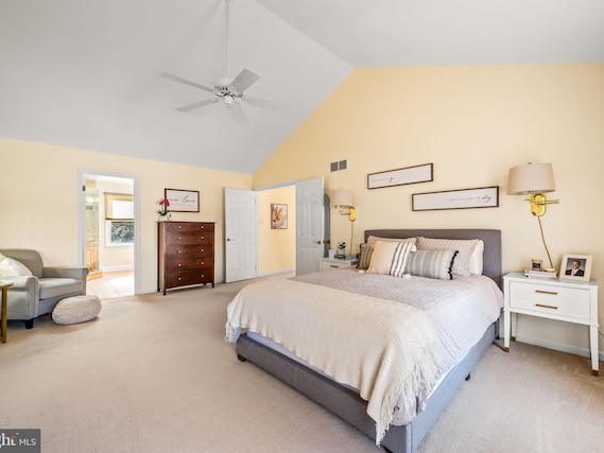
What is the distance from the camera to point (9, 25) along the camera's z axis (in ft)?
9.26

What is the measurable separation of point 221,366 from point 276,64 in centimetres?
388

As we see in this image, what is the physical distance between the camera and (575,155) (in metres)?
2.66

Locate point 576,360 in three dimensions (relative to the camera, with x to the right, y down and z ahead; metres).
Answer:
(2.56, 1.25, 2.53)

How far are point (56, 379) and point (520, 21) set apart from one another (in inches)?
191

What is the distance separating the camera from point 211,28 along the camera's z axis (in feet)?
10.7

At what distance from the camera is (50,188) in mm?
4420

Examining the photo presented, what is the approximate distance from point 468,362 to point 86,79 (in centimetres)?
512

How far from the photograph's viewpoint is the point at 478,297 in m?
2.32

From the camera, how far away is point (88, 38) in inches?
120

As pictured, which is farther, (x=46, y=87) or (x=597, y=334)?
(x=46, y=87)

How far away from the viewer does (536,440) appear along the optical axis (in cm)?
158

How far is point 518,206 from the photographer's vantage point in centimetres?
300

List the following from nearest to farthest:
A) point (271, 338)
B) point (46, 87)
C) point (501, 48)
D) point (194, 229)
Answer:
1. point (271, 338)
2. point (501, 48)
3. point (46, 87)
4. point (194, 229)

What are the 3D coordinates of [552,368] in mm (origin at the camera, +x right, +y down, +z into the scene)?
(2206, 1253, 2396)

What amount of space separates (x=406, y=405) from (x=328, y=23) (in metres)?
3.69

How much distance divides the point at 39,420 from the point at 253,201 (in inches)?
207

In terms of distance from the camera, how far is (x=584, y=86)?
8.58ft

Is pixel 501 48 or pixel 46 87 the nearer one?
pixel 501 48

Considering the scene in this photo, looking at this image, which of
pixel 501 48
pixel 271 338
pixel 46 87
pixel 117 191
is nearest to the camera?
pixel 271 338

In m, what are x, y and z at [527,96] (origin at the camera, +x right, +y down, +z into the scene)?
(2.41, -1.40, 2.92)

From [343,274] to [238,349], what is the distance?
1.29 meters

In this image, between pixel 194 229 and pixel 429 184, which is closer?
pixel 429 184
